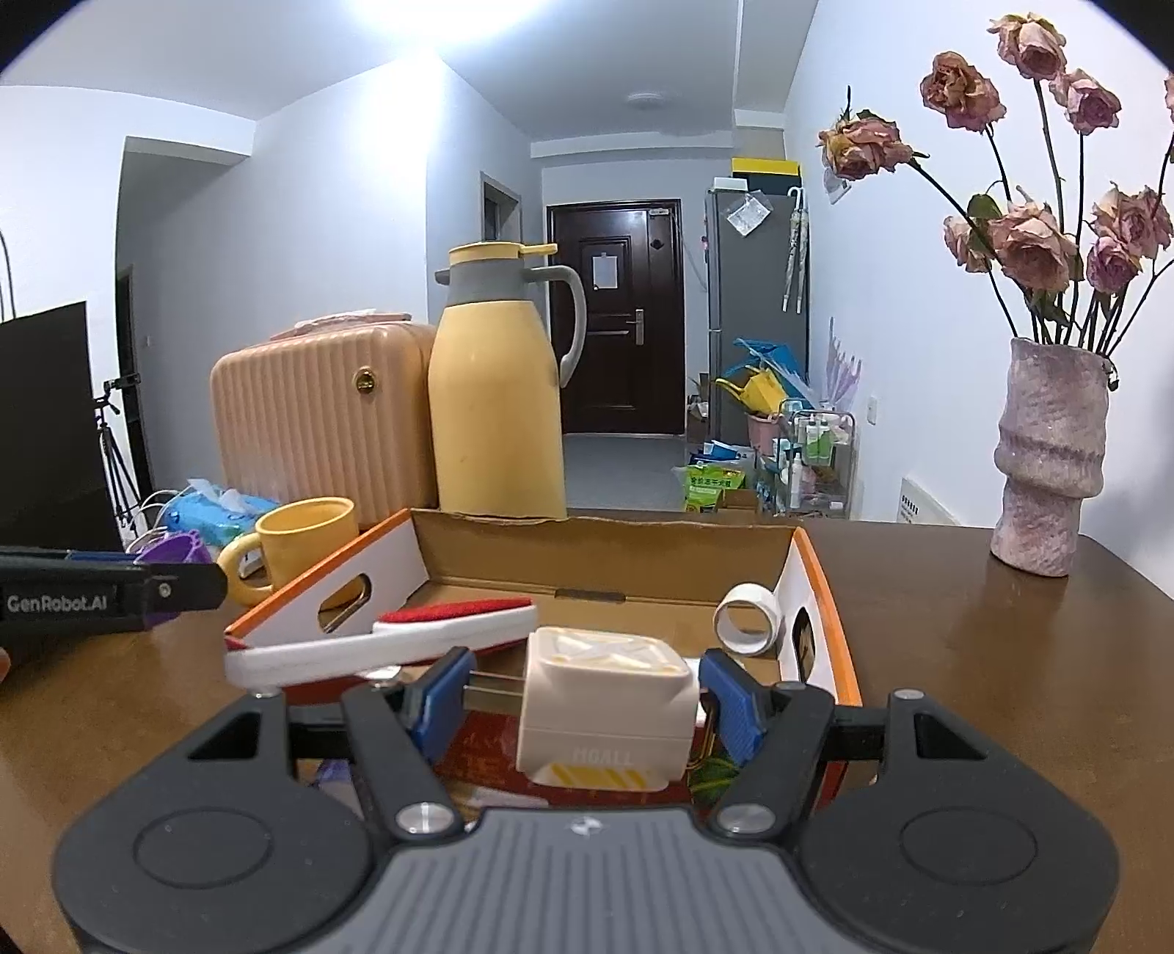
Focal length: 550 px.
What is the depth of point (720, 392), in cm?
294.6
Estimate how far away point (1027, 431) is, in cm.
40.9
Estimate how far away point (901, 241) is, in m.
1.254
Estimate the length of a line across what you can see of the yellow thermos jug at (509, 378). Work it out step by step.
Physical span ~ 14.3 cm
Opposite edges: (428, 373), (566, 383)
Span in pixels = sqrt((566 - 428)**2 + (383 - 373)**2) = 138 px
